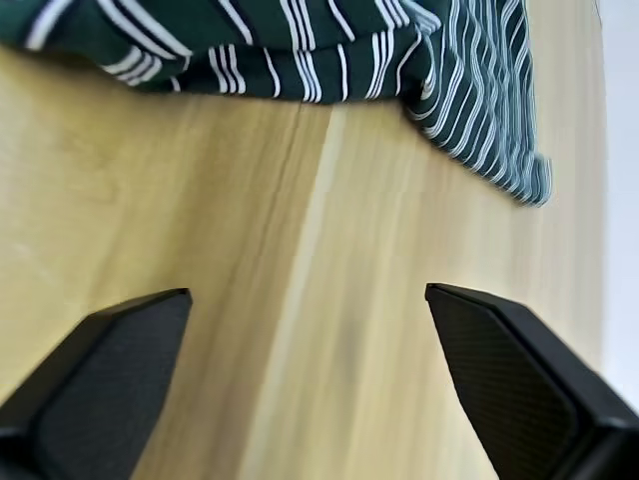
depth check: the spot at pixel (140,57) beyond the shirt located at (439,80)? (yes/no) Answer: No
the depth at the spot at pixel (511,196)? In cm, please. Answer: It's roughly 29.8 centimeters from the lens.
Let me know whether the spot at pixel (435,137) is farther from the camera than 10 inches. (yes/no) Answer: No
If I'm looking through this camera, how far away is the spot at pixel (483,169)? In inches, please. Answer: The depth is 9.6 inches.
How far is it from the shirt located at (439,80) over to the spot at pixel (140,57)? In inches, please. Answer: Around 6.5 inches.
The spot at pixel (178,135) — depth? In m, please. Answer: The depth is 0.116 meters.
